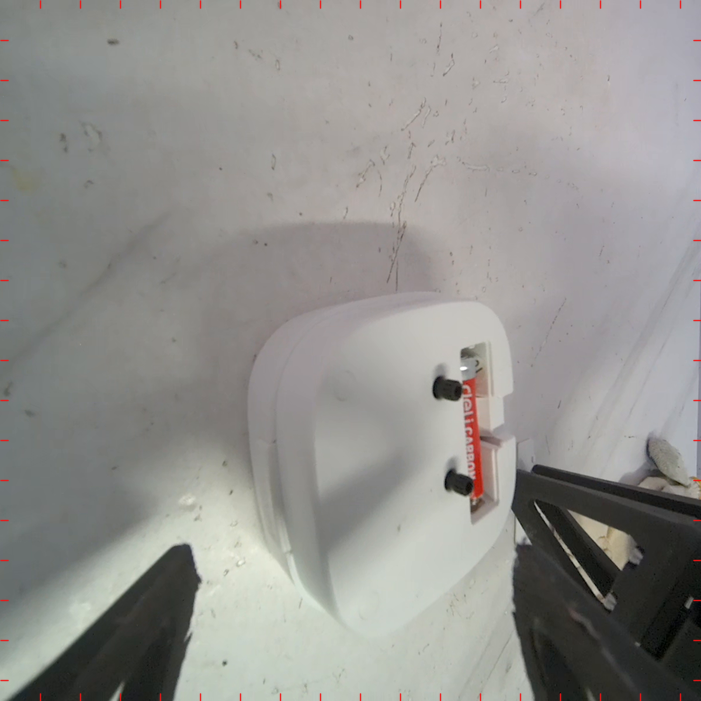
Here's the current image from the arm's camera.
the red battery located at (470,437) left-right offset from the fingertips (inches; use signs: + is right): 1.5
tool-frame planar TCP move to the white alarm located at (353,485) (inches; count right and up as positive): [-0.1, 0.5]
